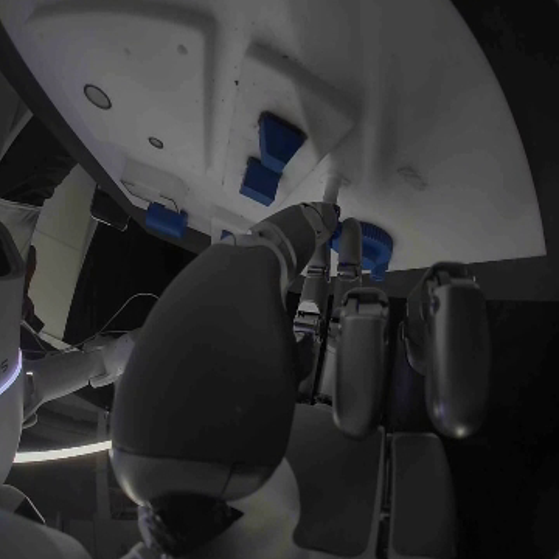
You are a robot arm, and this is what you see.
Query: Find the distance between the spot at pixel (x=331, y=146) and the camera. A rough figure will do. Reply in plain English.
Result: I'd estimate 10 cm.
Query: How far off is the spot at pixel (x=235, y=61) from whoever took this picture? A rough figure will do. Reply in plain English.
Result: Depth: 8 cm.
Query: Determine whether the spot at pixel (x=170, y=193) is located at a distance greater than 9 cm from the camera.
Result: yes
